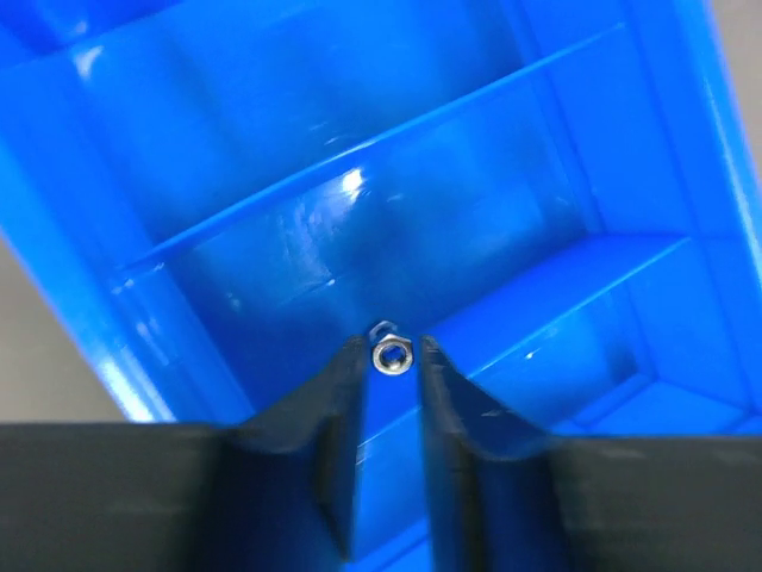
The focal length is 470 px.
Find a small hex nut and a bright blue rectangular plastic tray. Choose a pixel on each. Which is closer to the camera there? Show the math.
Small hex nut: at (393, 352), depth: about 15.5 cm
Bright blue rectangular plastic tray: at (244, 181), depth: about 18.4 cm
Comparison: 15.5 < 18.4
Closer: small hex nut
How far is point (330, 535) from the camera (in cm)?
7.9
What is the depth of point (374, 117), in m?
0.196
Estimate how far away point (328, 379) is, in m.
0.104
